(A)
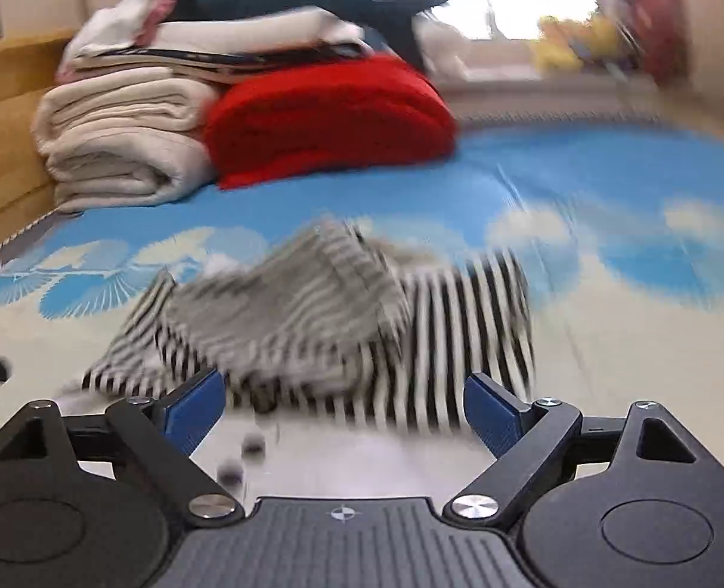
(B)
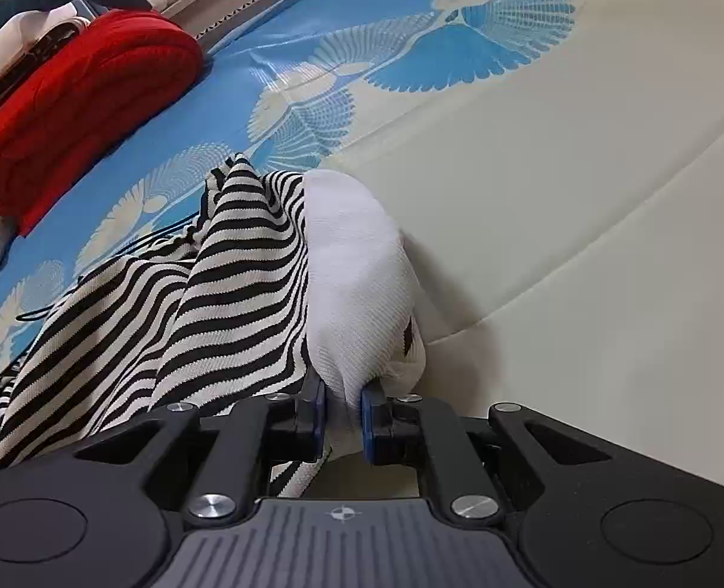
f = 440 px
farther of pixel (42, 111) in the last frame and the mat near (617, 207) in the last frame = pixel (42, 111) in the last frame
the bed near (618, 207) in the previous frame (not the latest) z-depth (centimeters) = 64.1
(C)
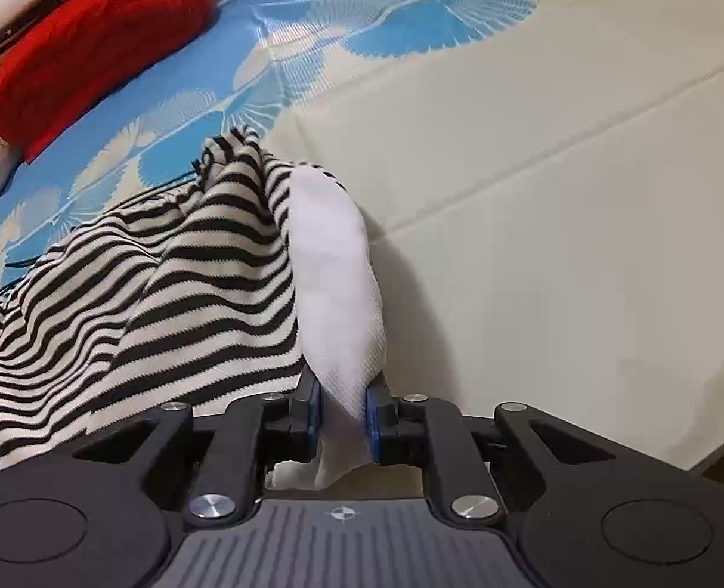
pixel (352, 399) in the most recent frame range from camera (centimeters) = 12.1
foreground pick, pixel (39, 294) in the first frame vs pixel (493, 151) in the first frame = pixel (39, 294) in the first frame
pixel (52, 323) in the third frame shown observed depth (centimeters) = 26.8
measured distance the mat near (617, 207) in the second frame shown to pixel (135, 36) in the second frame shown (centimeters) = 86.5
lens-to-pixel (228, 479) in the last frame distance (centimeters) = 6.5
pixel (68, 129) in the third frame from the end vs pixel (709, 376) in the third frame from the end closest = pixel (709, 376) in the third frame from the end
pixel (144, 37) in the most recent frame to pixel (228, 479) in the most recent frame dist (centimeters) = 98.6
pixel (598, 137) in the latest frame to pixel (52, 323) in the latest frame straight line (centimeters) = 39.9
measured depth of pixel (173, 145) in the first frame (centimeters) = 96.8
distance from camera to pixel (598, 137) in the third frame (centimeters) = 25.3
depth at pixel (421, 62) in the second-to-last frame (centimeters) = 41.8
